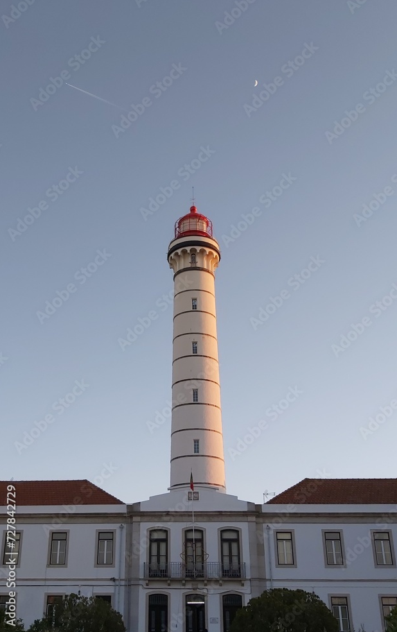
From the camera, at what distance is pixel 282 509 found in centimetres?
2744

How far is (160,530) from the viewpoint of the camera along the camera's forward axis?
27171mm

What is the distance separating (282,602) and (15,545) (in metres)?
12.9

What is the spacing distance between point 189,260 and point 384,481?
15.2m

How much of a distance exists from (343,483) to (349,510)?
203cm

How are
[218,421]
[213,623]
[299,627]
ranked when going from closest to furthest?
[299,627] < [213,623] < [218,421]

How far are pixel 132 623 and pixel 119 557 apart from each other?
262cm

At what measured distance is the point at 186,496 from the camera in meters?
27.6

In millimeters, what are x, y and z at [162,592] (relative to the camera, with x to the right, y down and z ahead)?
(-1481, 11299, 25956)

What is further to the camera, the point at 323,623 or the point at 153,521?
the point at 153,521

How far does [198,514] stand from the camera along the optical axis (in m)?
27.3

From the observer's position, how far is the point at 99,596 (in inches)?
1025

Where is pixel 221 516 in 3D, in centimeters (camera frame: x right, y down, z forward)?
(98, 861, 2723)

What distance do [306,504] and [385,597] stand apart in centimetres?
466

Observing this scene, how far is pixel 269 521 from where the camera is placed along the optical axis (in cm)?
2731

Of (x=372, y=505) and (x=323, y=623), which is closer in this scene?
(x=323, y=623)

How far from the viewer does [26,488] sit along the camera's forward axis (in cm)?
2945

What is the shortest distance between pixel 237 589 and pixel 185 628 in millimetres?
2550

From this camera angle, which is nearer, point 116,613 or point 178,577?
point 116,613

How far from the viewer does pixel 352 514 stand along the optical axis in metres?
27.2

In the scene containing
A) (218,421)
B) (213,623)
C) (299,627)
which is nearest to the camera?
(299,627)

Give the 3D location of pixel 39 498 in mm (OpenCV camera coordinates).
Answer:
(-7189, 8247, 28748)

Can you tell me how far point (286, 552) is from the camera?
26.8 meters
